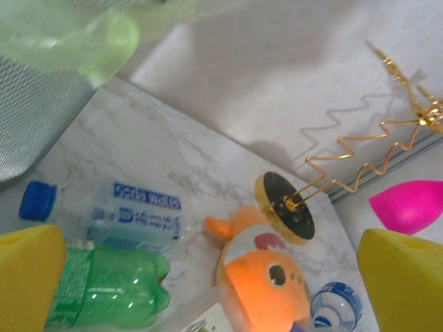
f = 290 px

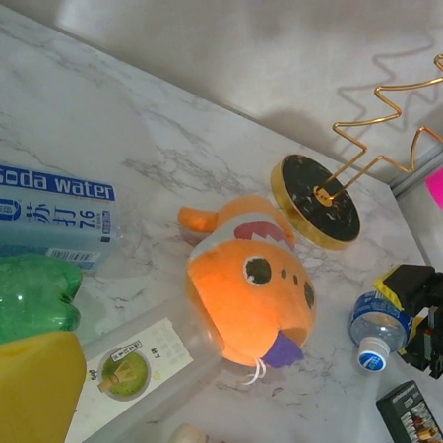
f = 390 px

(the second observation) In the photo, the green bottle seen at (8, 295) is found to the left of the gripper.
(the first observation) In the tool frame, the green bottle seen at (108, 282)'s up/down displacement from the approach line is 11.5 cm down.
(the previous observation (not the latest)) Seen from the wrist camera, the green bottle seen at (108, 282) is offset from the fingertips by 7.5 cm to the left.
